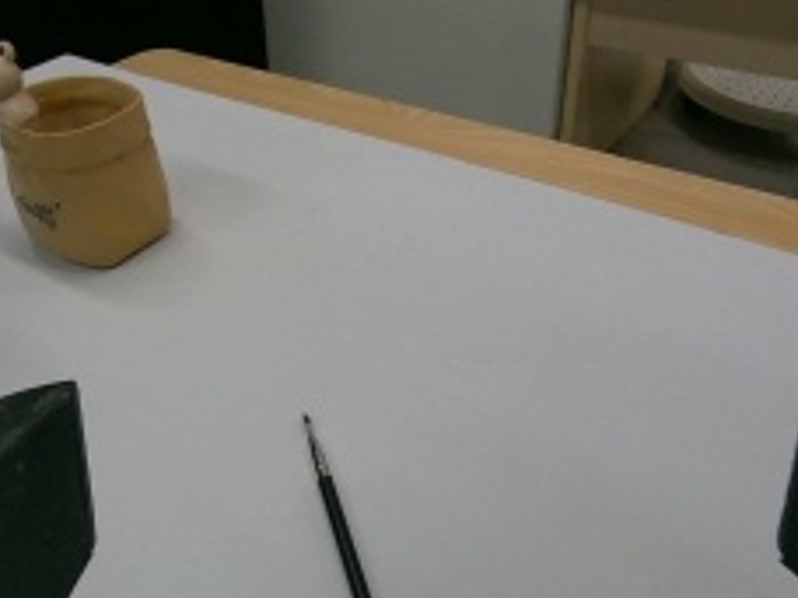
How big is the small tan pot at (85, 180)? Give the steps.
Physical size ≈ 10.6 cm
Opposite edges: (58, 78), (109, 263)
Apparent size = √((109 - 58)² + (263 - 78)²) = 192 px
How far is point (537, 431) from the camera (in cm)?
30.1
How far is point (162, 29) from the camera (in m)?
1.420
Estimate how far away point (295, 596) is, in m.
0.251
